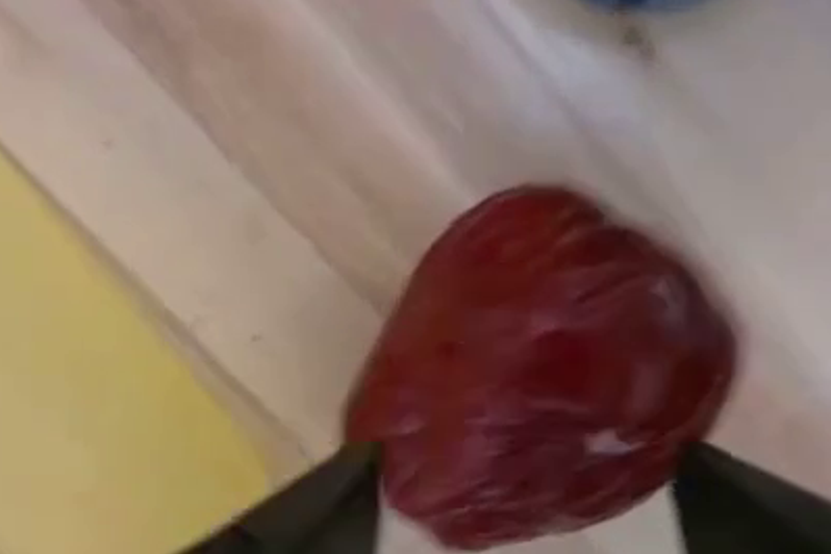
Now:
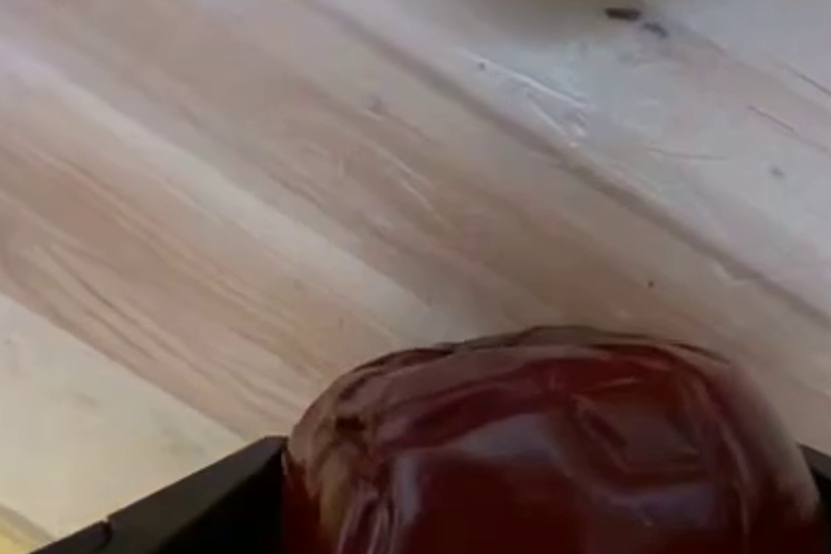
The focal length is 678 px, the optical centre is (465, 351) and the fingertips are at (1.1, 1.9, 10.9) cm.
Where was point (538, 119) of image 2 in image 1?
[566, 84]
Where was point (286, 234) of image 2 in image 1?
[384, 108]
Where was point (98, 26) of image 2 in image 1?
out of view
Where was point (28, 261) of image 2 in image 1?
[196, 78]
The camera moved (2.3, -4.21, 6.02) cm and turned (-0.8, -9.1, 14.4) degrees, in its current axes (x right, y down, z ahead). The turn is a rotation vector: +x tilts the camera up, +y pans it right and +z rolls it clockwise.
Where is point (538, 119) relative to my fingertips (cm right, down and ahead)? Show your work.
Match in image 1: (566, 84)
Lens distortion: small
Without the rotation = (566, 84) rotated by (0.8, 9.1, -14.4) degrees = (605, 34)
Shift in y = 34 − 119 = -85 px
Pixels from centre = 34 − 351 = -317 px
Depth = (focal length × move down − pixels from centre × move ahead) ÷ shift = (678 × (-4.21) − (-317) × 6.02) ÷ (-85) = (-2854.38 − (-1908.34)) ÷ (-85) = -946.04 ÷ (-85) = 11.1 cm
Right of the camera = (x − centre x) × depth ÷ focal length = (538 − 465) × 11.1 ÷ 678 = 1.2 cm
Down from the camera = (y − centre y) × depth ÷ focal length = (119 − 351) × 11.1 ÷ 678 = -3.8 cm
Offset = (right, down, depth) − fingertips = (1.2, -3.8, 11.1) − (1.1, 1.9, 10.9) = (0.1, -5.7, 0.2) cm
Between the fingers? no
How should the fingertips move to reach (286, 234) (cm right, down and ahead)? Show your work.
Match in image 1: (384, 108)
Lens distortion: small
Without the rotation = (384, 108) rotated by (0.8, 9.1, -14.4) degrees = (432, 115)
Shift in x = 432 − 286 = 146 px
Pixels from centre = 432 − 465 = -33 px
Depth = (focal length × move right − pixels from centre × move ahead) ÷ shift = (678 × 2.3 − (-33) × 6.02) ÷ 146 = (1559.4 − (-198.66)) ÷ 146 = 1758.06 ÷ 146 = 12.0 cm
Right of the camera = (x − centre x) × depth ÷ focal length = (286 − 465) × 12.0 ÷ 678 = -3.2 cm
Down from the camera = (y − centre y) × depth ÷ focal length = (234 − 351) × 12.0 ÷ 678 = -2.1 cm
Offset = (right, down, depth) − fingertips = (-3.2, -2.1, 12.0) − (1.1, 1.9, 10.9) = (-4.3, -4.0, 1.1) cm
Between the fingers? no
